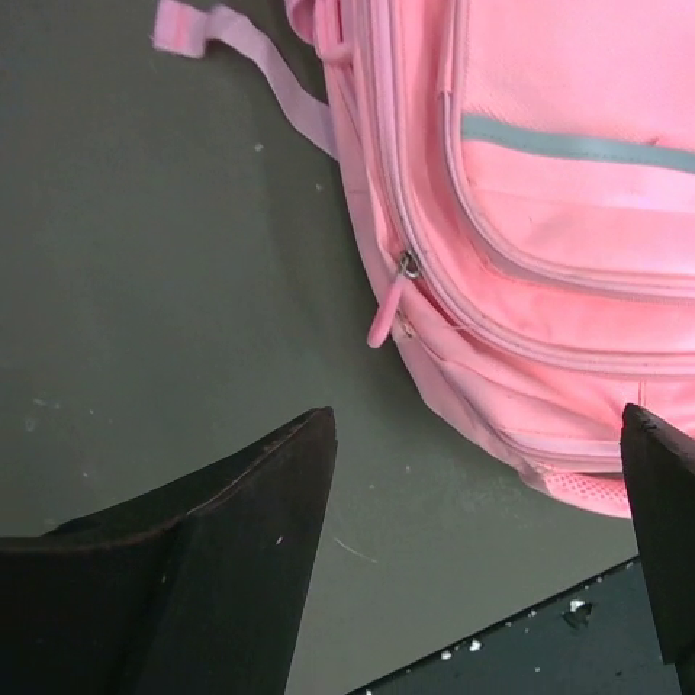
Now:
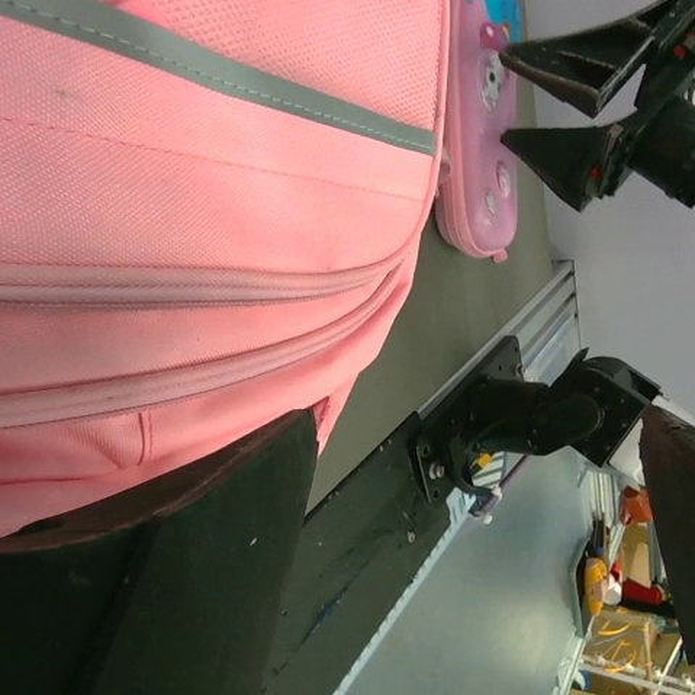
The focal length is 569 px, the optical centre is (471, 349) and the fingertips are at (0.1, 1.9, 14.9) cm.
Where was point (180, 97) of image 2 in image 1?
[687, 184]
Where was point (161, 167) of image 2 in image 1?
[681, 222]
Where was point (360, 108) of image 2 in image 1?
out of view
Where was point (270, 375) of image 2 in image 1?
out of view
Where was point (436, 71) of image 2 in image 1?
out of view
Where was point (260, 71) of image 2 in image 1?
out of view
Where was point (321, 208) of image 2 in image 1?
out of view
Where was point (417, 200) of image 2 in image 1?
out of view
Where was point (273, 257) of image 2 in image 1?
out of view
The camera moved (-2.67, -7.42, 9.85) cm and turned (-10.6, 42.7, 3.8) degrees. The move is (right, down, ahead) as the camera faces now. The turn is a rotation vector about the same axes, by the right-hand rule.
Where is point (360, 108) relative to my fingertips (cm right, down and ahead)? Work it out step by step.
In image 1: out of view, so can't triangulate
Depth by eye ≈ 19.3 cm
Right of the camera = (x - centre x) * depth / focal length = (360 - 471) * 19.3 / 569 = -3.8 cm
Down from the camera = (y - centre y) * depth / focal length = (108 - 349) * 19.3 / 569 = -8.2 cm
Offset = (right, down, depth) - fingertips = (-3.8, -8.2, 19.3) - (0.1, 1.9, 14.9) = (-3.9, -10.1, 4.4) cm
Between the fingers? no
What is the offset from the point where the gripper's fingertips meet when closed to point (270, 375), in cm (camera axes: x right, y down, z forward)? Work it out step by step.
In image 1: out of view, so can't triangulate
Depth by eye ≈ 20.2 cm
Right of the camera = (x - centre x) * depth / focal length = (270 - 471) * 20.2 / 569 = -7.1 cm
Down from the camera = (y - centre y) * depth / focal length = (375 - 349) * 20.2 / 569 = 0.9 cm
Offset = (right, down, depth) - fingertips = (-7.1, 0.9, 20.2) - (0.1, 1.9, 14.9) = (-7.2, -1.0, 5.3) cm
Between the fingers? no
